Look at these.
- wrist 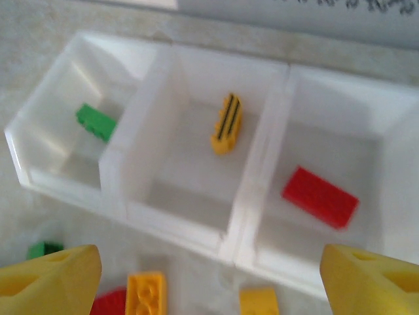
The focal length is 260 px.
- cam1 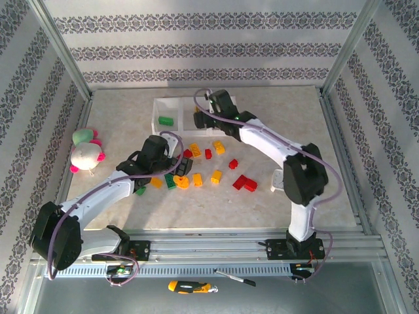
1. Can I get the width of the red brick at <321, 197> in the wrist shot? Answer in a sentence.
The breadth of the red brick at <321, 197> in the wrist shot is about 3.4 cm.
